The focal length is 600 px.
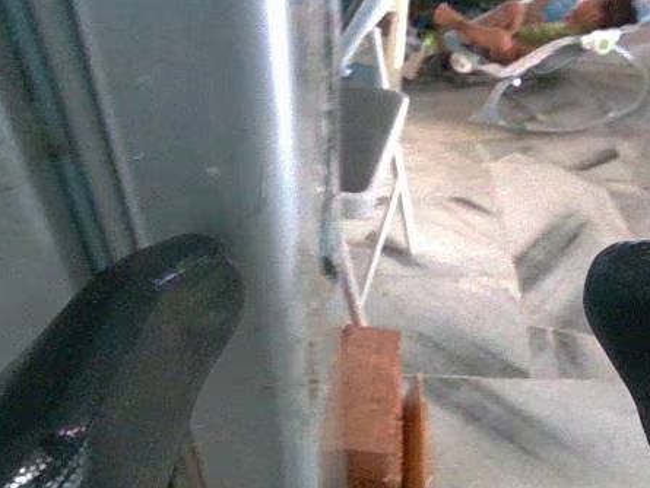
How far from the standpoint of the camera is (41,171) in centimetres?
10.5

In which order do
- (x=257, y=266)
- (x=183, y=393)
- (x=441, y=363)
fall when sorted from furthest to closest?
(x=441, y=363) > (x=257, y=266) > (x=183, y=393)

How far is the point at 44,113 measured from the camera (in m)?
0.099

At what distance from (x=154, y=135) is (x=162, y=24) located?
0.058 feet

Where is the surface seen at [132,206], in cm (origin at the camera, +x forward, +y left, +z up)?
(10.2, 3.2, 0.6)

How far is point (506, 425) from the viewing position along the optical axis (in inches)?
37.54

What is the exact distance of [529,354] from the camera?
1041mm

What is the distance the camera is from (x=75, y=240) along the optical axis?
0.110m

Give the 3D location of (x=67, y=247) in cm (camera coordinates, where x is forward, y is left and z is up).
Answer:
(11.1, 4.6, -0.1)

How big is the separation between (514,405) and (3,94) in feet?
3.274

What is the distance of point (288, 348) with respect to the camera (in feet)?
0.427

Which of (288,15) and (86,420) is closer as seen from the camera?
(86,420)

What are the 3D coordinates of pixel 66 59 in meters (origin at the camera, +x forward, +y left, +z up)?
(0.093, 0.039, 0.028)

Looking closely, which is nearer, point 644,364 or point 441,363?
point 644,364

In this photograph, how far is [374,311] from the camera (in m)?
1.111

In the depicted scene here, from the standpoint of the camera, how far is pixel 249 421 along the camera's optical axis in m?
0.148

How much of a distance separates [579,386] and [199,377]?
1041 mm

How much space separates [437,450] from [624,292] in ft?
2.996

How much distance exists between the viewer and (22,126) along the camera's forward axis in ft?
0.328

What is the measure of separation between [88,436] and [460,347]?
104.0 cm

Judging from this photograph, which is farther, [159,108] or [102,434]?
[159,108]

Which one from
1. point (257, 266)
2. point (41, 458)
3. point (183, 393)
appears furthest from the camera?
point (257, 266)

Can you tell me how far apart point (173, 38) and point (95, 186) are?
0.030 m
